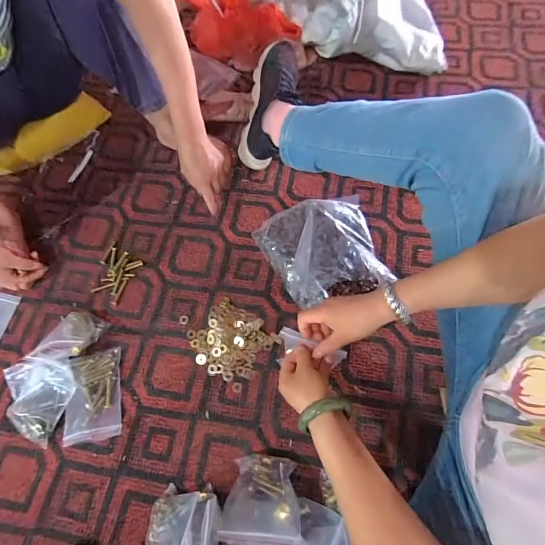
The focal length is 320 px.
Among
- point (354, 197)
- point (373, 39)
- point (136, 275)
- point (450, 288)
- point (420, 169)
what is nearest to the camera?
point (450, 288)

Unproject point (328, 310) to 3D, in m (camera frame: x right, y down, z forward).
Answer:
(0.075, 0.053, 0.442)

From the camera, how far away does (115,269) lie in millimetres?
627

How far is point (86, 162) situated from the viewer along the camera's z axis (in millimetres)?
743

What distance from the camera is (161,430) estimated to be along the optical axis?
0.513 metres

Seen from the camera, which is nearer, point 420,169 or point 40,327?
point 420,169

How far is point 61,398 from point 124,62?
0.558 m

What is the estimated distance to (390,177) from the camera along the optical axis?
0.526 meters

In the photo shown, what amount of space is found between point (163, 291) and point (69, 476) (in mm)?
342

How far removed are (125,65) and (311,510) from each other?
75.0 centimetres

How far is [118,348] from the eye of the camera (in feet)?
1.867

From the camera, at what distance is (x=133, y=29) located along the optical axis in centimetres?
49.4

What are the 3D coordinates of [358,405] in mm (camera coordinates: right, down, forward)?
(144, 225, 535)

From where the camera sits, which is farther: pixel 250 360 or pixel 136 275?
pixel 136 275

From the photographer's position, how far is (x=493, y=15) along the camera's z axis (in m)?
0.960

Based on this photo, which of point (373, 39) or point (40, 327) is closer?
point (40, 327)

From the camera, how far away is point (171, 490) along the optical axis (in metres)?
0.476

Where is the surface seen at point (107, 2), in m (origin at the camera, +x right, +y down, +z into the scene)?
(-0.233, -0.378, 0.462)

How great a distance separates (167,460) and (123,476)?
7.3 centimetres

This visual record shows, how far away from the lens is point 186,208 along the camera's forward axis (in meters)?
0.702

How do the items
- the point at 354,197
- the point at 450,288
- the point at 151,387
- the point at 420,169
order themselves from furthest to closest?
the point at 354,197 → the point at 151,387 → the point at 420,169 → the point at 450,288

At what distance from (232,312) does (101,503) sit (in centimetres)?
36.8

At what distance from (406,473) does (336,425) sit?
8.32 inches
